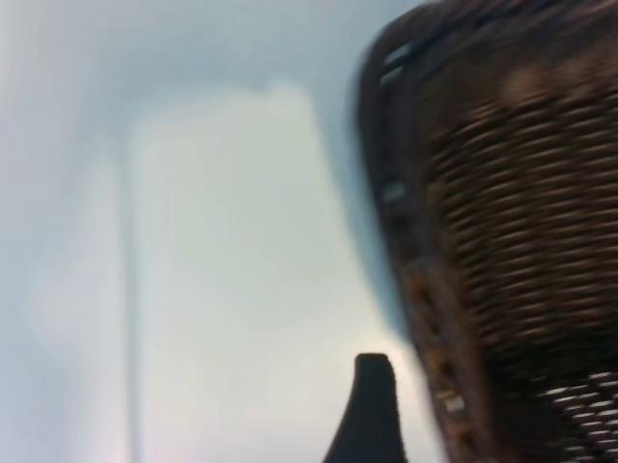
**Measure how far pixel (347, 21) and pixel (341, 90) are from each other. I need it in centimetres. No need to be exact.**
2cm.

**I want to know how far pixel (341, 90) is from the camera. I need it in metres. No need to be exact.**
0.18m.

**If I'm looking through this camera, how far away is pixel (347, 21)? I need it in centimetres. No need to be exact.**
17cm.

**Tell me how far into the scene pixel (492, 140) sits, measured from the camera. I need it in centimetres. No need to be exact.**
18cm.

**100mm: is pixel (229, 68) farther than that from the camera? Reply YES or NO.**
YES.

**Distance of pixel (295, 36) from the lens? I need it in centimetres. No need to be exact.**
17cm.

